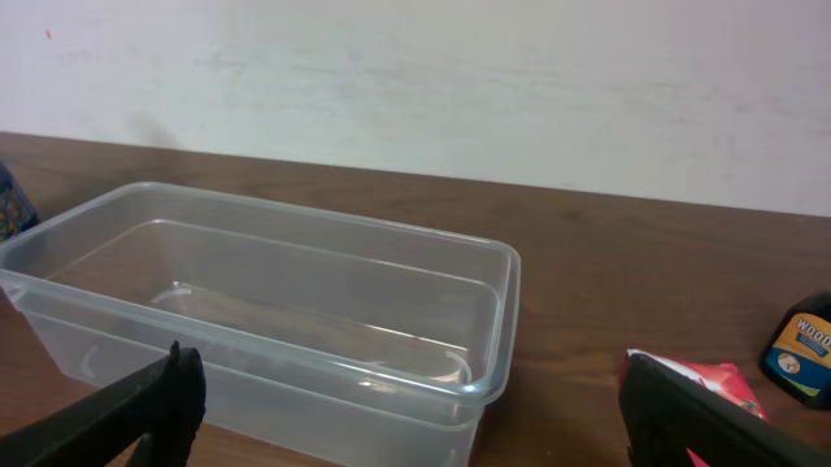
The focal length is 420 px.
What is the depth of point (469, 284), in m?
0.30
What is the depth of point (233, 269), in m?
0.35
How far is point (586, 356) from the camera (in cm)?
33.2
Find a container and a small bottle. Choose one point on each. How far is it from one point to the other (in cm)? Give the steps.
Container: at (344, 311), depth ≈ 34.7 cm
Small bottle: at (795, 362), depth ≈ 29.5 cm
Offset across the image ≈ 32.7 cm
Depth offset = 34.7 − 29.5 = 5.2 cm
Straight-line distance = √(offset across the image² + depth offset²) = √(32.7² + 5.2²) = 33.1 cm
